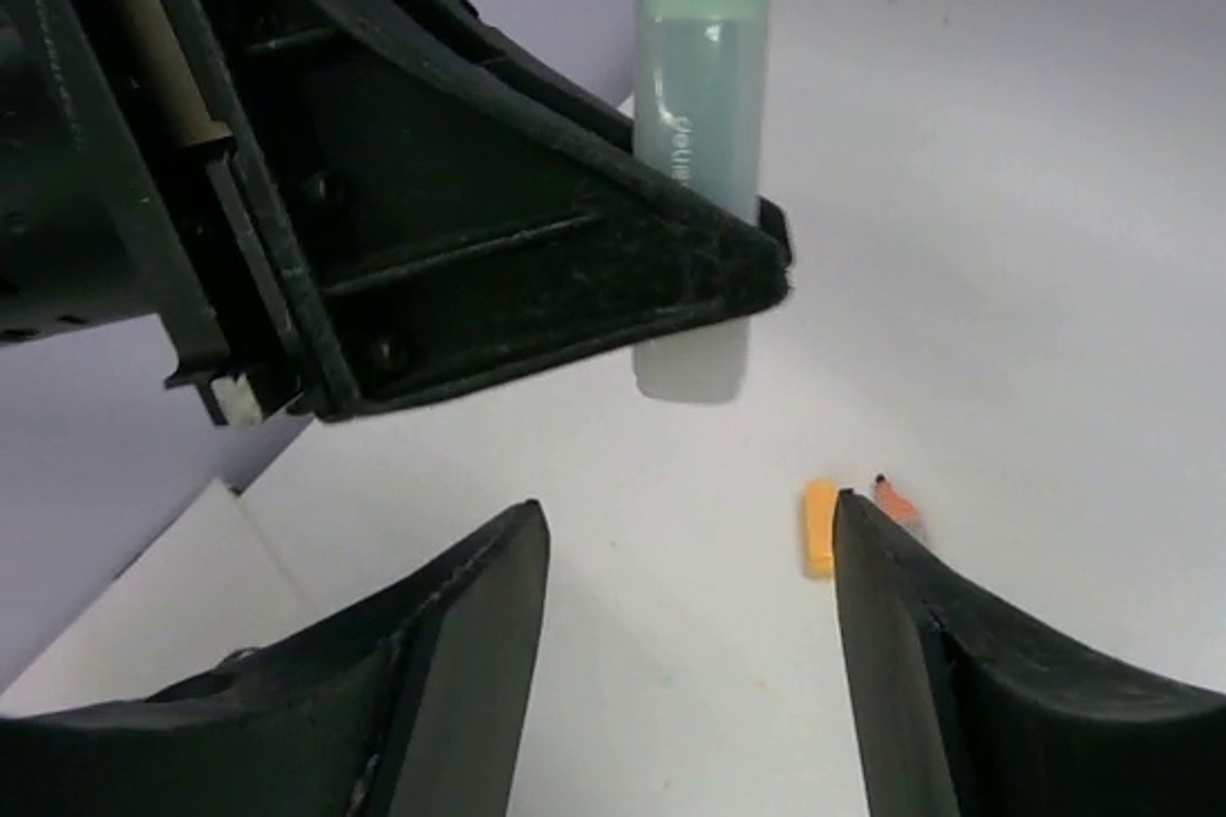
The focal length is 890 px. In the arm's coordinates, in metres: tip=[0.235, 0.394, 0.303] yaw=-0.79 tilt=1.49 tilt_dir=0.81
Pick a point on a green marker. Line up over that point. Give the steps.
Green marker: at (703, 7)
Spot straight below the gripper: (946, 808)
Offset right in the image ≈ 0.023 m (as if seen from straight overhead; perspective puts the point's pixel left of the landing spot)
Offset up in the image ≈ 0.062 m
Image right, in the arm's axes = (cos(yaw), sin(yaw)) = (cos(-0.79), sin(-0.79)) = (0.704, -0.710)
Image up, in the arm's axes = (-sin(yaw), cos(yaw)) = (0.710, 0.704)
Move = offset right × image right + offset up × image up = 0.023 × (0.704, -0.710) + 0.062 × (0.710, 0.704) = (0.060, 0.027) m
Goal = tip + move = (0.235, 0.394) + (0.060, 0.027) = (0.295, 0.421) m
Distance to move = √(0.060² + 0.027²) = 0.066 m
Already lined up (within 0.02 m)? 0.066 ≥ 0.02, so no
